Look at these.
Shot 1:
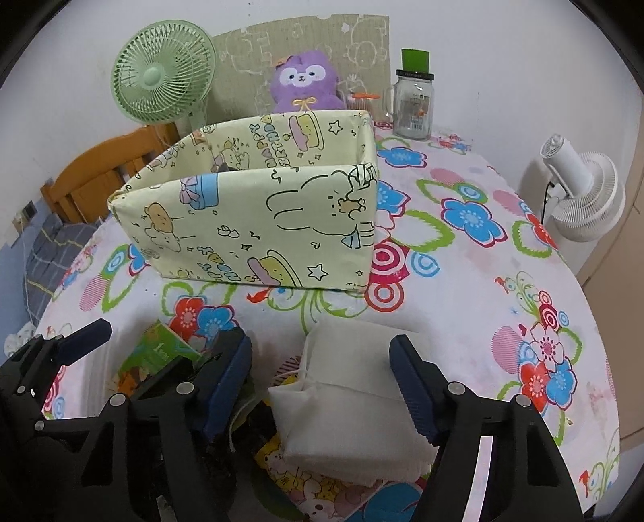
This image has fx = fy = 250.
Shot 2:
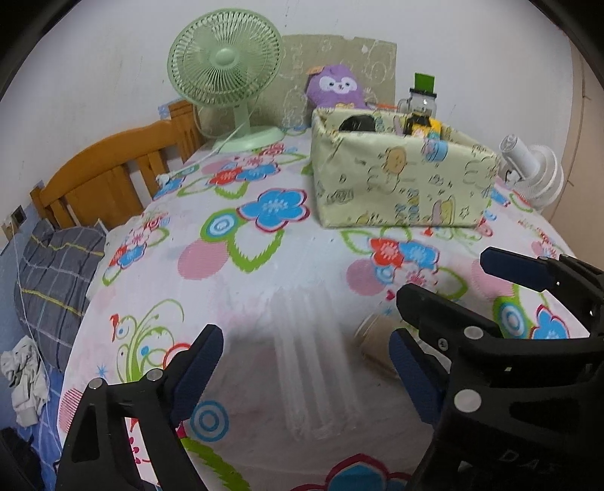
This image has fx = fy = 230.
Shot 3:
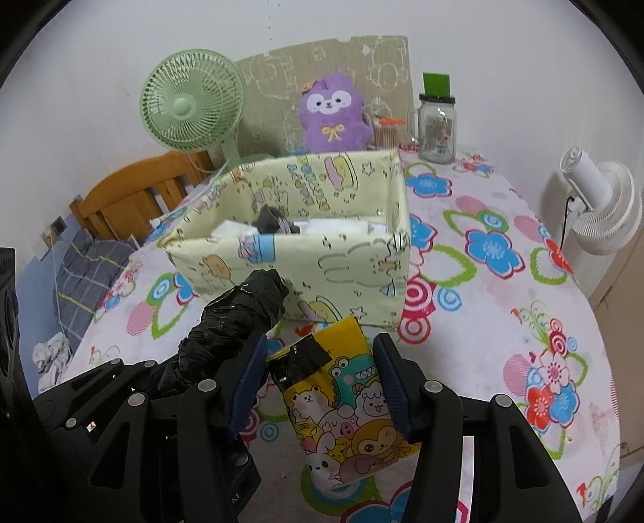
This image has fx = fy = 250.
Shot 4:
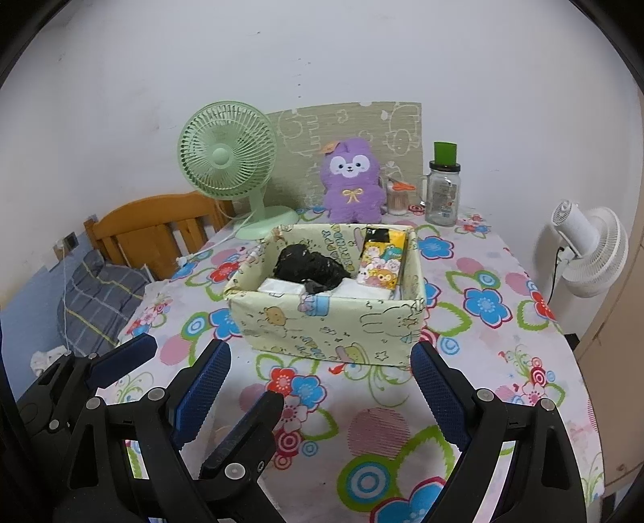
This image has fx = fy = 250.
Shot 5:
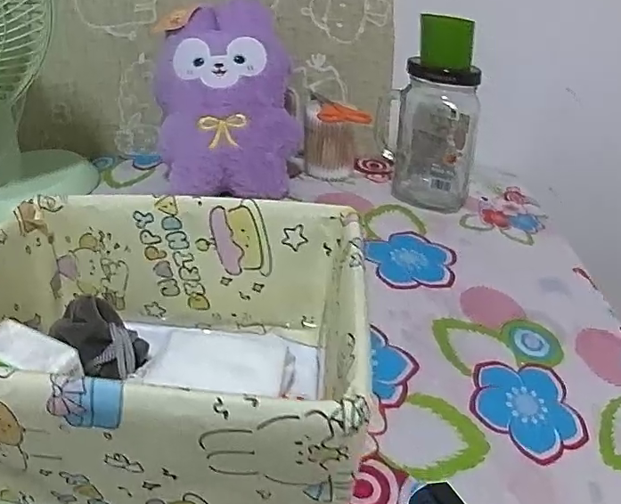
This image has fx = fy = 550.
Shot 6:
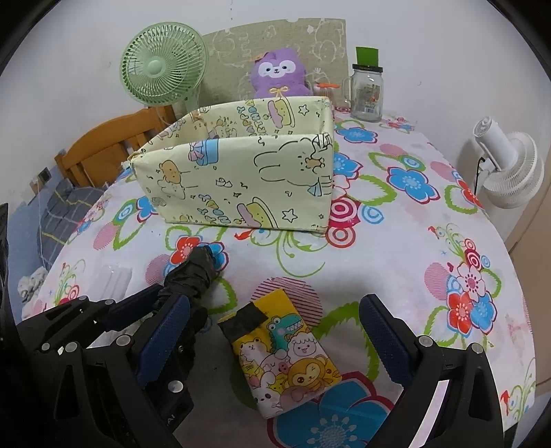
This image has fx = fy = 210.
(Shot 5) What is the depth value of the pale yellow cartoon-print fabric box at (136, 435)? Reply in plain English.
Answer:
Along the camera's viewing axis, the pale yellow cartoon-print fabric box at (136, 435) is 178 mm out.
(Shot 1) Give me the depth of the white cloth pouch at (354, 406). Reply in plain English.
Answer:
The white cloth pouch at (354, 406) lies at roughly 84 mm from the camera.
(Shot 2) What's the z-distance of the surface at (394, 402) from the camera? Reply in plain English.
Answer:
The camera depth at the surface at (394, 402) is 118 mm.
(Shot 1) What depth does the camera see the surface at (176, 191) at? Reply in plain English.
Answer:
The distance from the camera to the surface at (176, 191) is 123 mm.
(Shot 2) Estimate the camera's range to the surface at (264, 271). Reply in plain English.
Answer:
The camera sees the surface at (264, 271) at a depth of 199 mm.
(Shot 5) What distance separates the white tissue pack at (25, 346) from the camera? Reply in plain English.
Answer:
In camera coordinates, the white tissue pack at (25, 346) has a depth of 212 mm.
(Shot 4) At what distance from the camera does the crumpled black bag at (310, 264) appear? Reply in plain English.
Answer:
The distance between the lens and the crumpled black bag at (310, 264) is 301 mm.
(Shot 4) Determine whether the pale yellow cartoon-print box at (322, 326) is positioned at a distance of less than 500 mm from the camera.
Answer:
Yes.
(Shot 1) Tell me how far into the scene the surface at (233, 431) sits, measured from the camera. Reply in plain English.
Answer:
The distance from the camera to the surface at (233, 431) is 103 mm.
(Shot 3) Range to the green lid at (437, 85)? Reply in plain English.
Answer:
In camera coordinates, the green lid at (437, 85) has a depth of 313 mm.
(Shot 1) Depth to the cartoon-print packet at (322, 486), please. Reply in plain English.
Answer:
The range from the camera to the cartoon-print packet at (322, 486) is 85 mm.
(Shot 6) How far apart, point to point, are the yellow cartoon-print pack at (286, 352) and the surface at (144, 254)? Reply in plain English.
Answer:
The real-world distance between the yellow cartoon-print pack at (286, 352) and the surface at (144, 254) is approximately 197 mm.
